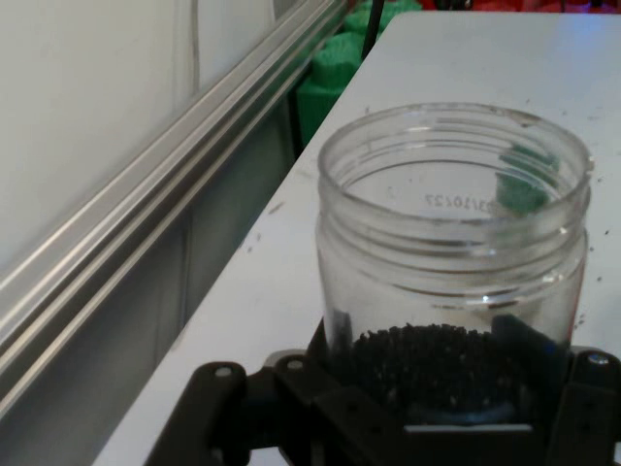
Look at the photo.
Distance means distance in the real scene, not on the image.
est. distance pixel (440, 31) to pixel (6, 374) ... 62.7 cm.
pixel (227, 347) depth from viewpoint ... 38.3 cm.
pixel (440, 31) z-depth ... 76.3 cm.
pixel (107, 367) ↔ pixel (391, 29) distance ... 55.0 cm.
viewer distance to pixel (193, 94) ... 72.0 cm.
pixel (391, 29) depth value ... 78.4 cm.
